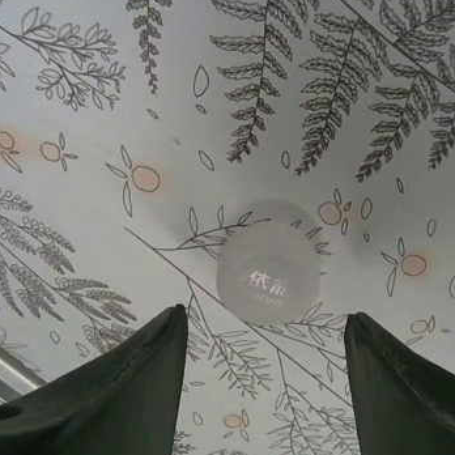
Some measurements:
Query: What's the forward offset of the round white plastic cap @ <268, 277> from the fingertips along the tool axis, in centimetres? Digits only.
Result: 1.6
